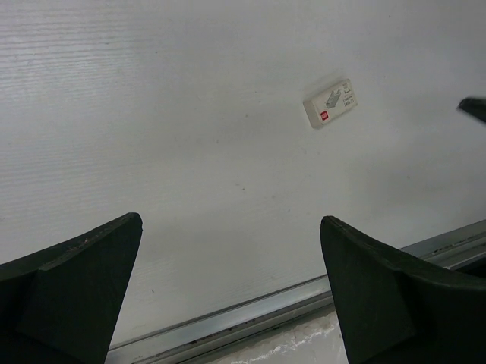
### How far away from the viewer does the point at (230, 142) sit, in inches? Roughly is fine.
About 11 in

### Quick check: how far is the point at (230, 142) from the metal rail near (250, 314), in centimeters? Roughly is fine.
About 19 cm

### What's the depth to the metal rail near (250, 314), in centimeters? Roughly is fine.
About 33 cm

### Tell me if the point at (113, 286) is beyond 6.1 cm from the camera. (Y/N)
Y

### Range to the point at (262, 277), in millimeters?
About 321 mm

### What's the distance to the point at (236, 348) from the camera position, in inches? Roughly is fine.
About 13 in

